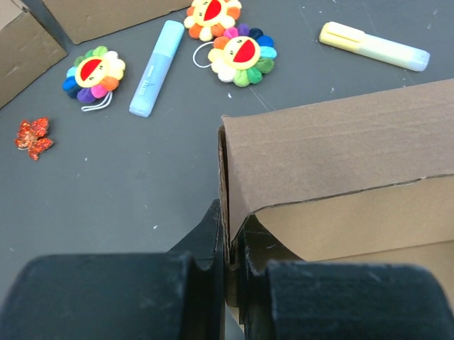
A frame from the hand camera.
If you tore the picture into two strips with a vertical tear separating the blue marker near (144, 99) from the red star trinket near (30, 134), which strip would the blue marker near (144, 99) be on, the right or left strip?
[A] right
[B] left

[A]

For an arm entering from the left edge of the camera's view, which of the red star trinket near (30, 134) or the blue marker near (144, 99) is first in line?
[A] the blue marker
[B] the red star trinket

[B]

Scanning this photo from bottom to top, which do you reach first, the yellow highlighter near (339, 35) or the blue marker near (144, 99)?
[A] the blue marker
[B] the yellow highlighter

[A]

